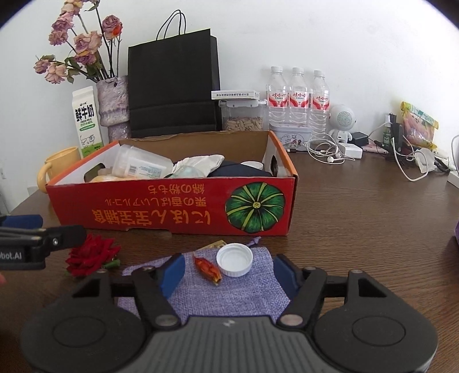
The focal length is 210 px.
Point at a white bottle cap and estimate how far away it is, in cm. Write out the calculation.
Pixel: (234, 259)
Edge pixels: (216, 260), (253, 260)
Apparent size = 253 − 216 = 37 px
Real size ≈ 3.0 cm
Distance = focal length × real size / apparent size = 210 × 3.0 / 37 = 17.0 cm
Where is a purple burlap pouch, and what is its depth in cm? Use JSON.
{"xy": [218, 295], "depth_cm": 14.6}
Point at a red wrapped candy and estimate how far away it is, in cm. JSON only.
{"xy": [208, 268], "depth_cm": 16.4}
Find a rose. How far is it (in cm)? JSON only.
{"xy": [90, 255], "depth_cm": 16.7}
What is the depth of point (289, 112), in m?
0.54
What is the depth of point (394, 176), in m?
0.38
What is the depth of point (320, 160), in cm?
44.3
